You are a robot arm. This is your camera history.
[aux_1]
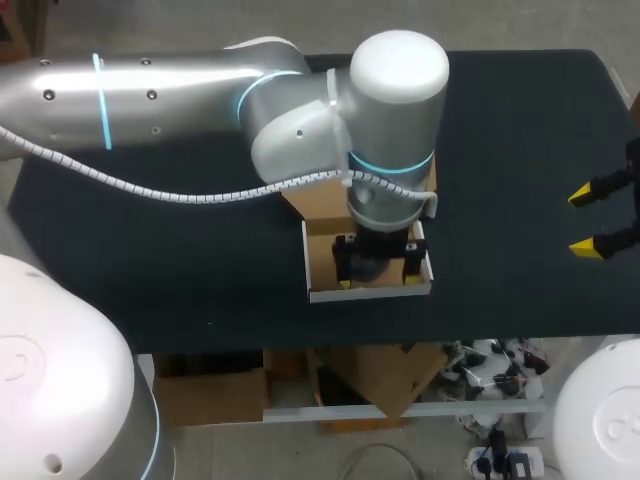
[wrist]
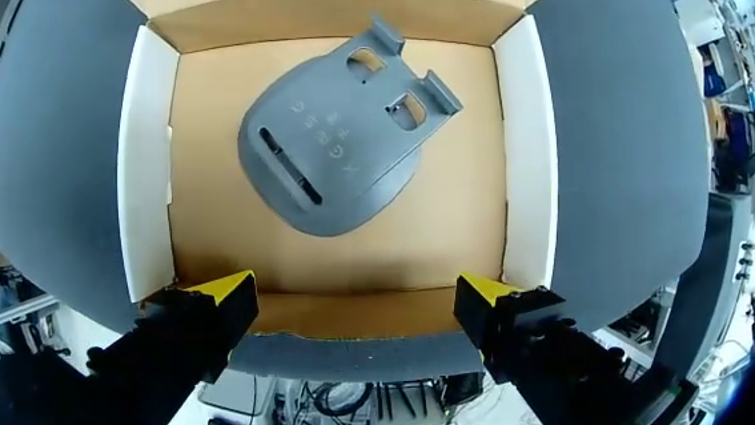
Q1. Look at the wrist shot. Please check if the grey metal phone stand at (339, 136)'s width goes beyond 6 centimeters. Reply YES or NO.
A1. YES.

